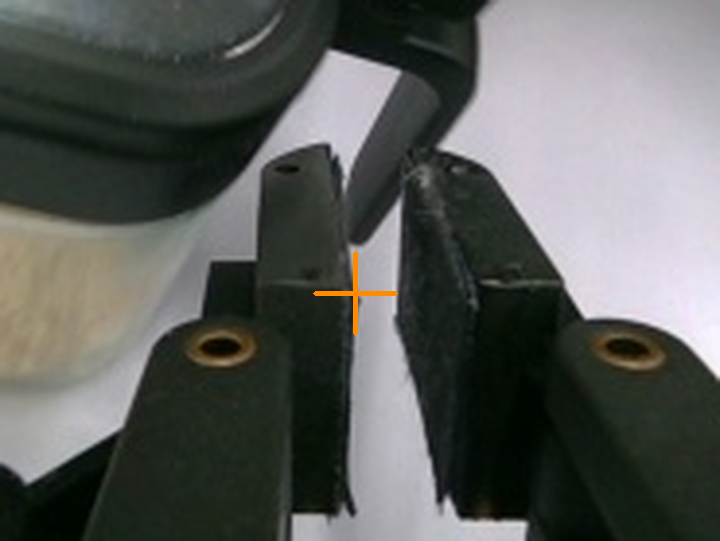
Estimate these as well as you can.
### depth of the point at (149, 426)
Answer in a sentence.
From the look of it, the point at (149, 426) is 0.063 meters from the camera.

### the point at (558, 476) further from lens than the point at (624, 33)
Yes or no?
no

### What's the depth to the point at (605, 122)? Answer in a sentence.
The distance between the lens and the point at (605, 122) is 0.215 meters.

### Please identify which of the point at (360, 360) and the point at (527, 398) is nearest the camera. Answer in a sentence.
In the depth comparison of the point at (360, 360) and the point at (527, 398), the closer one is the point at (527, 398).

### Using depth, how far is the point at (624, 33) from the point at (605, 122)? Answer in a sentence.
Measured in 3D, the distance from the point at (624, 33) to the point at (605, 122) is 0.033 meters.

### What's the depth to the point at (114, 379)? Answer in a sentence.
In camera coordinates, the point at (114, 379) has a depth of 0.135 meters.

